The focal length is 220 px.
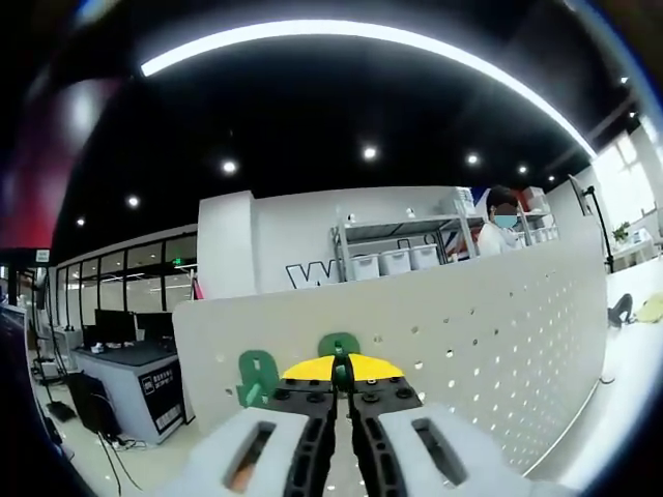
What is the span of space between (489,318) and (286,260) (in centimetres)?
255.7

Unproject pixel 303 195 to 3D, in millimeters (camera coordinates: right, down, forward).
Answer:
(-456, -778, 2832)

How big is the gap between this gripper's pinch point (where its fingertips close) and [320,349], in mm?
11

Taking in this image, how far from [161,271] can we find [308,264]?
2.524m

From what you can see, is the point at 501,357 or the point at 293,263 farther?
the point at 293,263

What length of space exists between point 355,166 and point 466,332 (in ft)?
9.834

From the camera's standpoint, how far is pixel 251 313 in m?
0.125

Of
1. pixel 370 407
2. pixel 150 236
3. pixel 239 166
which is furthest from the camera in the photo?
pixel 150 236

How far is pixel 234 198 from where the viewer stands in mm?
2418

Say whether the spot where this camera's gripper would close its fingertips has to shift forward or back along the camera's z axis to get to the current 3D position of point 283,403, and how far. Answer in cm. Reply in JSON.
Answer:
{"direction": "back", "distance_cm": 5.6}

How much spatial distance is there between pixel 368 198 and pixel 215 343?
2965 millimetres

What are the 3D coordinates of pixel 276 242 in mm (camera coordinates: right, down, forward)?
(-752, -132, 2626)

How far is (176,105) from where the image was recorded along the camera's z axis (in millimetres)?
1354

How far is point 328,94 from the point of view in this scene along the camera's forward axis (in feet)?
5.847

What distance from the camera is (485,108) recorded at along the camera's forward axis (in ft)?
6.107

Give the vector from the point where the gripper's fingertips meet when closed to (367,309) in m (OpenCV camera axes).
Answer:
(0.021, -0.016, 0.009)

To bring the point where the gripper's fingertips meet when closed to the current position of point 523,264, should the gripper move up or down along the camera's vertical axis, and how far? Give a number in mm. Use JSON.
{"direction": "up", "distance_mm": 40}

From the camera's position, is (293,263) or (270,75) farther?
(293,263)

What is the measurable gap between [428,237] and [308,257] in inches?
65.70

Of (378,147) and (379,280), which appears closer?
(379,280)

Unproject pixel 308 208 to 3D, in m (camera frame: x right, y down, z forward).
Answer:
(-0.376, -0.582, 2.788)

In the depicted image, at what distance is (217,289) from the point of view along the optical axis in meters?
2.139

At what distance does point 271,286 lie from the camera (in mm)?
2494

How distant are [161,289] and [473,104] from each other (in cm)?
518.1

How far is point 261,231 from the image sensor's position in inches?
104.04

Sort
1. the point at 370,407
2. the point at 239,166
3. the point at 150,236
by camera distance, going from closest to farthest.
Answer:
the point at 370,407 < the point at 239,166 < the point at 150,236

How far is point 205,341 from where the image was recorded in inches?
4.63
